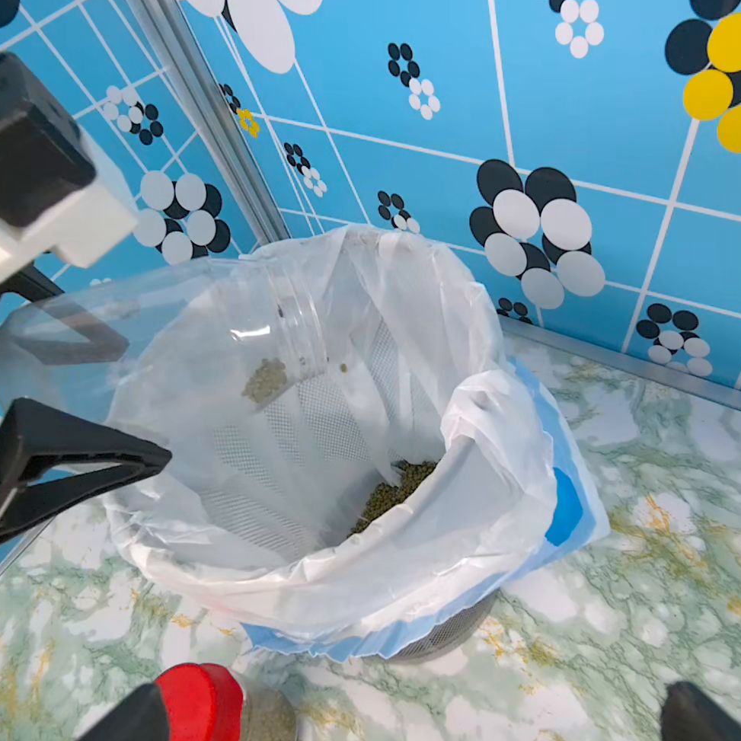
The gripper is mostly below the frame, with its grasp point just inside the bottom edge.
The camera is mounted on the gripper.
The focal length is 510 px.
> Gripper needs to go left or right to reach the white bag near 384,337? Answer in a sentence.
Horizontally, the white bag is offset from the gripper to the left.
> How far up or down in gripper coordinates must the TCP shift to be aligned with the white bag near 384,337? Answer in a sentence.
The gripper's vertical error to the white bag near 384,337, expressed in its own frame, is 36 millimetres down.
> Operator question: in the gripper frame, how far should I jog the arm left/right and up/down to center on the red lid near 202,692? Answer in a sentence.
The in-plane displacement from the gripper axis to the red lid near 202,692 amounts to 138 millimetres left and 222 millimetres down.
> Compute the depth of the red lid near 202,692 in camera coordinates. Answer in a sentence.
In camera coordinates, the red lid near 202,692 has a depth of 348 millimetres.
